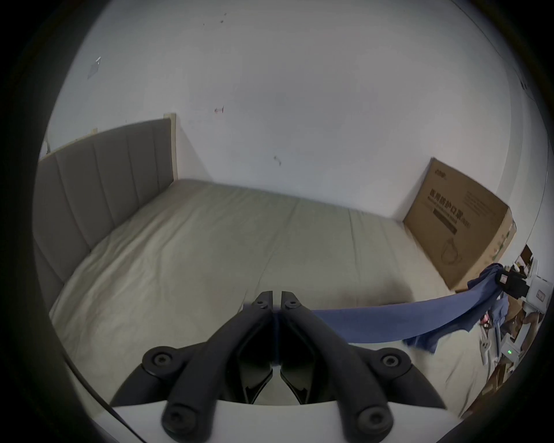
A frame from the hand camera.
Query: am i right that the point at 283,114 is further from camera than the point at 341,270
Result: Yes
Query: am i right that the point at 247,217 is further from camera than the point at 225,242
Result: Yes
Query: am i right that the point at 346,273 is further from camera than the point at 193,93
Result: No
